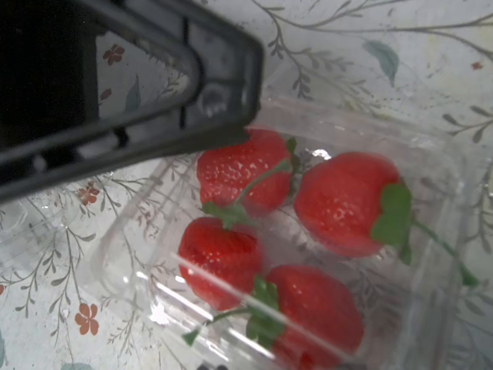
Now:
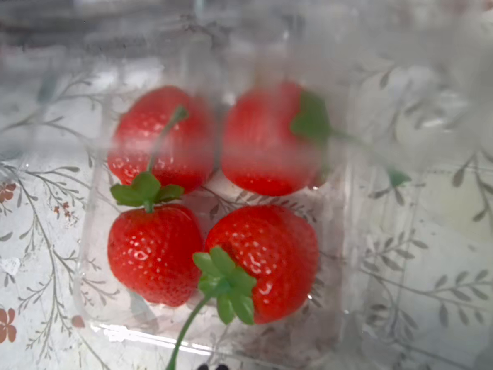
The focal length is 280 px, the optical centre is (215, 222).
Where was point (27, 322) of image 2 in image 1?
[109, 318]
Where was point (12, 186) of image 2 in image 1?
[95, 191]
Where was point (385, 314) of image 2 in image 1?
[465, 355]
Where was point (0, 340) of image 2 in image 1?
[82, 332]
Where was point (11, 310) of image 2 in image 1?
[93, 306]
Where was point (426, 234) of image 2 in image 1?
out of view
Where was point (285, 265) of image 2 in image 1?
moved
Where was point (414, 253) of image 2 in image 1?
out of view
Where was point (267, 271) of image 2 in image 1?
moved
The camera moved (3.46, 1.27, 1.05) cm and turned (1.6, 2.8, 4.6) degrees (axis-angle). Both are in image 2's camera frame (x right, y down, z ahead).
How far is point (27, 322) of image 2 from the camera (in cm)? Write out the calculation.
Same point in image 1: (109, 318)
Lens distortion: small, but non-square pixels can throw off triangulation
Depth: about 14.8 cm
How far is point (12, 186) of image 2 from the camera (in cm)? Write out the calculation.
Same point in image 1: (95, 191)
Lens distortion: small
Corrected for the turn = (95, 191) rotated by (-1.6, -2.8, -4.6) degrees = (77, 209)
Shift in x = 77 - 12 = 65 px
Pixels from centre = 77 - 215 = -138 px
Depth = (focal length * move right - pixels from centre * move ahead) / shift = (280 * 3.46 - (-138) * 1.05) / 65 = (968.8 - (-144.9)) / 65 = 1113.7 / 65 = 17.1 cm
